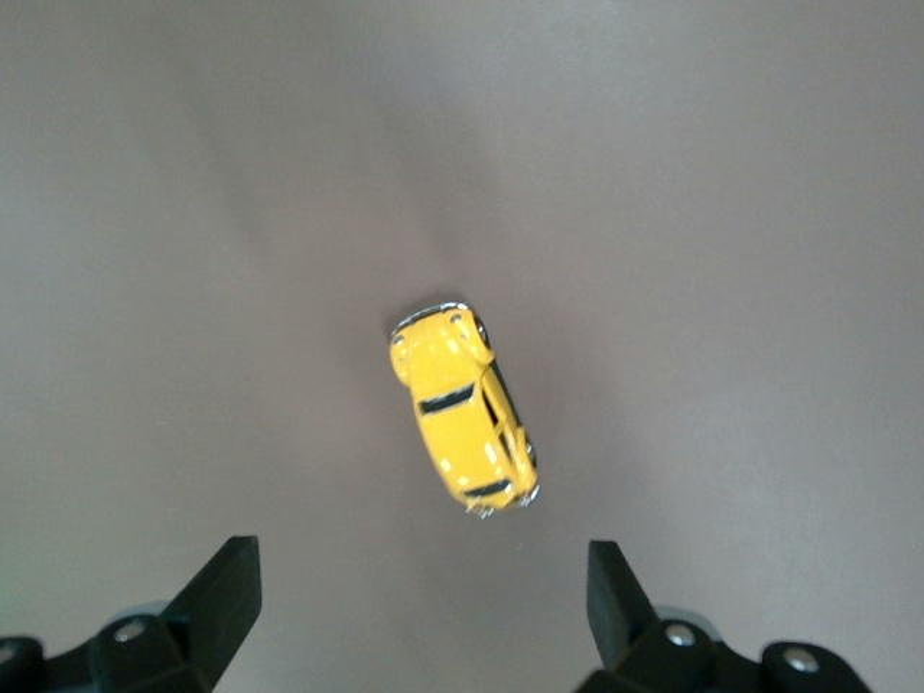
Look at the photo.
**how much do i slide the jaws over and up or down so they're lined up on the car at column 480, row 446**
1.9 centimetres right, 0.2 centimetres up.

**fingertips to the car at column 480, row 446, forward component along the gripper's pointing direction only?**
10.0 centimetres.

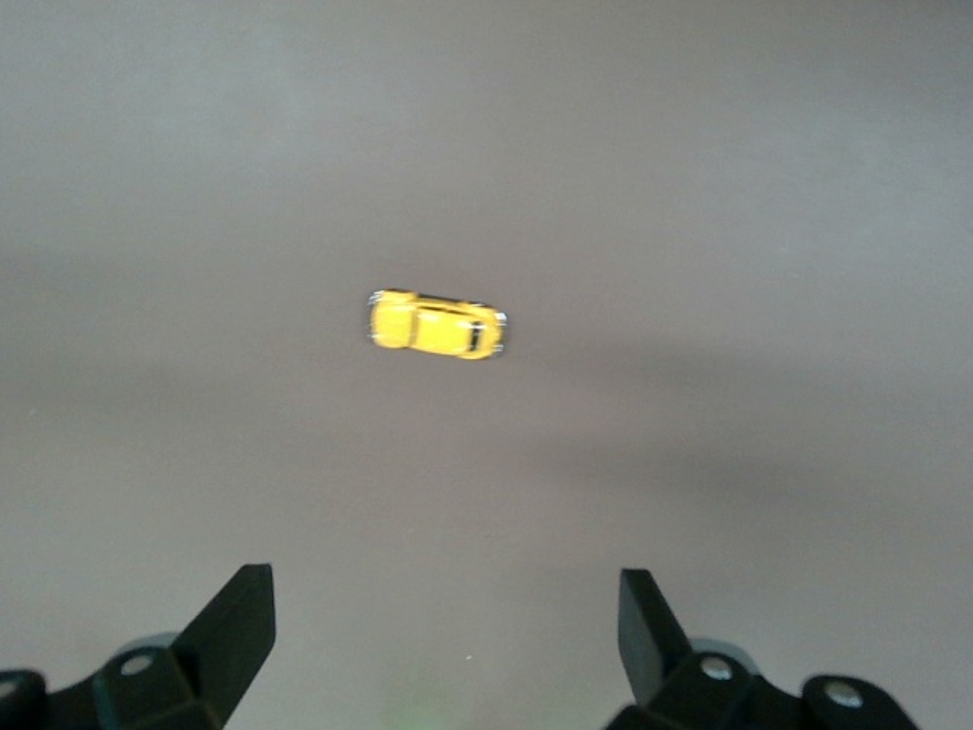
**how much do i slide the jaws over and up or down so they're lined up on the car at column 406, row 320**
5.4 centimetres left, 6.1 centimetres up.

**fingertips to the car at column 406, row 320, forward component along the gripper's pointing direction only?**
32.2 centimetres.

